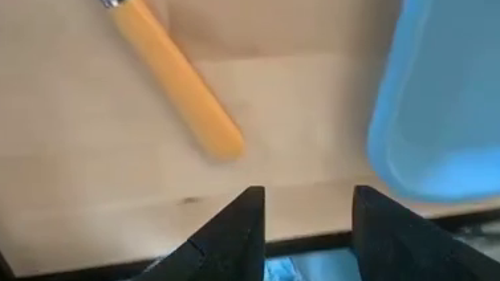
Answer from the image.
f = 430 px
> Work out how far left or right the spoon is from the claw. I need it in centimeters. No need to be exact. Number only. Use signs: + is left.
5
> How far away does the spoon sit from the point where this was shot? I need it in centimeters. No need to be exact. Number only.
19
